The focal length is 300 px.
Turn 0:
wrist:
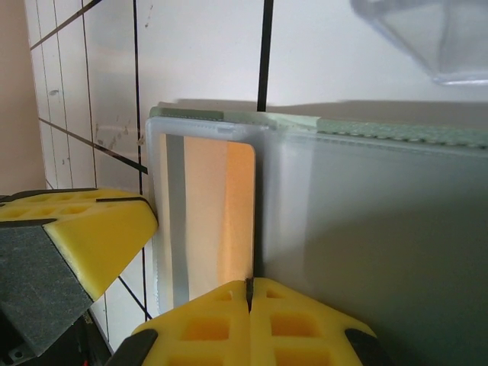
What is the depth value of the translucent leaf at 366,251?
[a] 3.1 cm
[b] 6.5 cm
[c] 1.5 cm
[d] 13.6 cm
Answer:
b
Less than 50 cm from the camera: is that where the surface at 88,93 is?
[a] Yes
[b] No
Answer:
a
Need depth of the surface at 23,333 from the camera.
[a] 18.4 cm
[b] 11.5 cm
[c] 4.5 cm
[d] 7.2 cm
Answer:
b
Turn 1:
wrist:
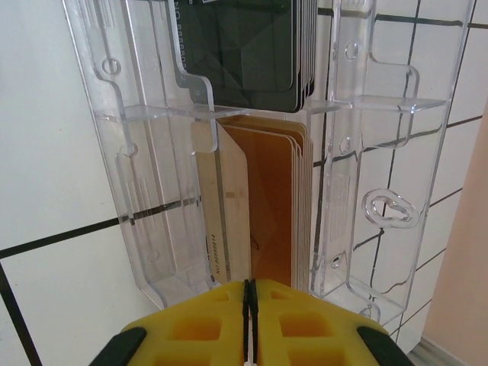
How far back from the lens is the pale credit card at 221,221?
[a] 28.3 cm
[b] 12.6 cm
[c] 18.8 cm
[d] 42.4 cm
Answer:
b
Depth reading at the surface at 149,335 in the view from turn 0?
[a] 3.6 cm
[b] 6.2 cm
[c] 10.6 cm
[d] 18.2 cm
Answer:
b
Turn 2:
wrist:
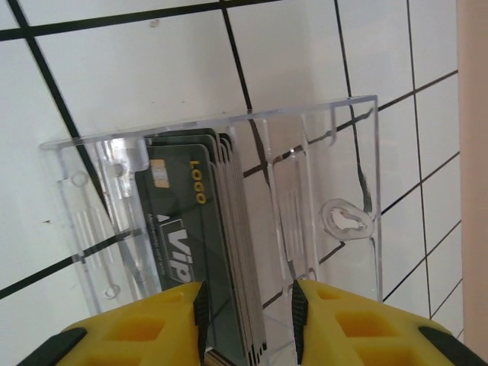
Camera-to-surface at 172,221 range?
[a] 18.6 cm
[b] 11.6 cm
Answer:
b
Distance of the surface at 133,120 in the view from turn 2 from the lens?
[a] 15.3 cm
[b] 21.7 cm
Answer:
a
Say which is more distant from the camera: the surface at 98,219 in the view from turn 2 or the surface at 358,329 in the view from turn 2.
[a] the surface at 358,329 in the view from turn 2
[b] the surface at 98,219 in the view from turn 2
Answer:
b
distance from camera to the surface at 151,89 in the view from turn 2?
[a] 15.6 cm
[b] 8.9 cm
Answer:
a
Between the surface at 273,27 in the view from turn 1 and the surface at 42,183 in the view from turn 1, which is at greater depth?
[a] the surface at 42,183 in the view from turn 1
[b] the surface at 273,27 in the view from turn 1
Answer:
a
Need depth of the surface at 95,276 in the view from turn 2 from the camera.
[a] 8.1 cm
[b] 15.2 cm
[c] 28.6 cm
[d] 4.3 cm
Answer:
b
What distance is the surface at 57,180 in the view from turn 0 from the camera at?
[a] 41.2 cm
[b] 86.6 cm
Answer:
a
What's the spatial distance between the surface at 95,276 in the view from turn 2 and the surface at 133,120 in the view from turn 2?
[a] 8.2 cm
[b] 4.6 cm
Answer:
a
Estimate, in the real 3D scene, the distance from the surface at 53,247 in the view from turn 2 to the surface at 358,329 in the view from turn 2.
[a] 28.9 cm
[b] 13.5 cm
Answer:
b
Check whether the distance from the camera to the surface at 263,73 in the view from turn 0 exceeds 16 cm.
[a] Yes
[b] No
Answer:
b
